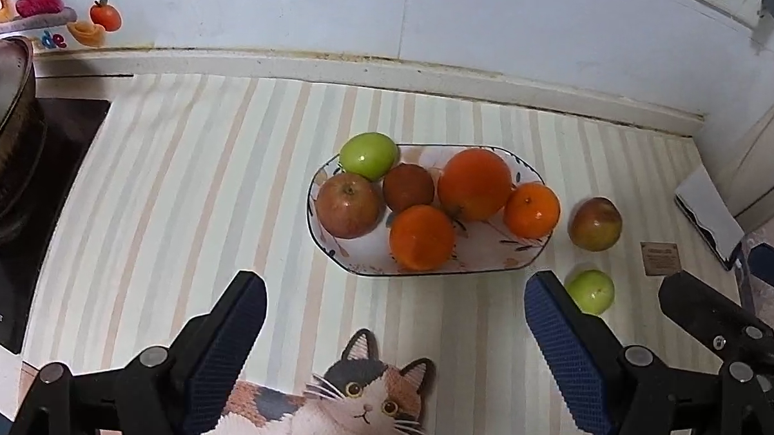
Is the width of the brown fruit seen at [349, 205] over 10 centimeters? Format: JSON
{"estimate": false}

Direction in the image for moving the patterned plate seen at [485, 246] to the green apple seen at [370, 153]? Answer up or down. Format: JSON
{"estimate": "up"}

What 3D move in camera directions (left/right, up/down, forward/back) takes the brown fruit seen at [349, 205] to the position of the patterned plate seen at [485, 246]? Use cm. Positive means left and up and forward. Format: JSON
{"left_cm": -14.4, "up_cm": -5.2, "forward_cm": 5.3}

